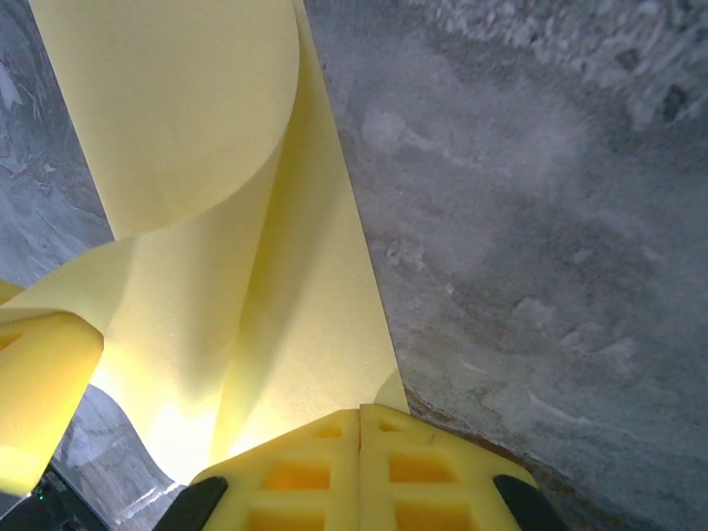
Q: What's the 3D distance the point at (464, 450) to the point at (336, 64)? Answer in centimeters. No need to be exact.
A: 7
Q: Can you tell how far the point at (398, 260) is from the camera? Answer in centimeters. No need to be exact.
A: 8
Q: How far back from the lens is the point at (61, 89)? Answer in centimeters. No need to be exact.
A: 14
